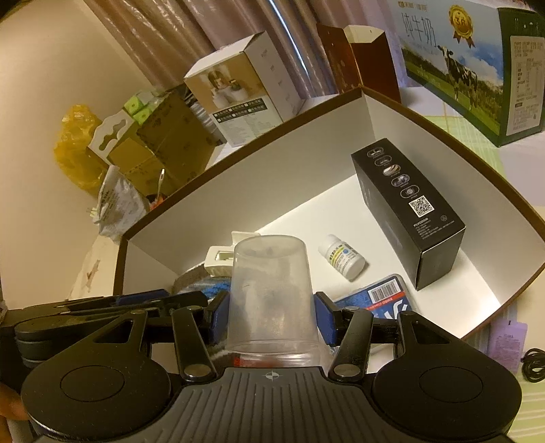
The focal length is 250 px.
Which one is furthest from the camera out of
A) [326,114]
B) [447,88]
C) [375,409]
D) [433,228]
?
[447,88]

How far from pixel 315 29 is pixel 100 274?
1609 mm

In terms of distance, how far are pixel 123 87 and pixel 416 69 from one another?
5.756ft

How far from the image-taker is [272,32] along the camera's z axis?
0.972 m

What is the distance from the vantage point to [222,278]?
0.299m

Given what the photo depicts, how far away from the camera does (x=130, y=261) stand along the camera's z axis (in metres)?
0.277

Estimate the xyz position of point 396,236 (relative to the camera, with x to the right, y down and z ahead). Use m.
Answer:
(0.110, 0.000, 0.207)

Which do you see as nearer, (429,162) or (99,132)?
(429,162)

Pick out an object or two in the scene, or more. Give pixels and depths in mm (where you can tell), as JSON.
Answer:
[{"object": "small white bottle", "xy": [342, 260], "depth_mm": 240}, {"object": "upturned clear plastic cup", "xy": [270, 289]}, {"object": "black carton", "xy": [408, 211], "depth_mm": 174}, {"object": "blue barcoded packet", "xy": [378, 300], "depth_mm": 197}]

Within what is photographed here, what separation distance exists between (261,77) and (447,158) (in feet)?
1.028

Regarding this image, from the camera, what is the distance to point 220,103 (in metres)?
0.407

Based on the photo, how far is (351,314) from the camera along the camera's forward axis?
0.096 metres

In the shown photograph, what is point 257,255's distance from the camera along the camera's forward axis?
141mm

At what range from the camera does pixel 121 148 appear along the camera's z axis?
889mm

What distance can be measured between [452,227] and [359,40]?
359 mm

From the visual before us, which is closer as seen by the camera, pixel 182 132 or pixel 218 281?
pixel 218 281

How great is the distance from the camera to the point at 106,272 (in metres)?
1.067

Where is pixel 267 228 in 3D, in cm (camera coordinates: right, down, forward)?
(-0.6, -1.0, 33.8)
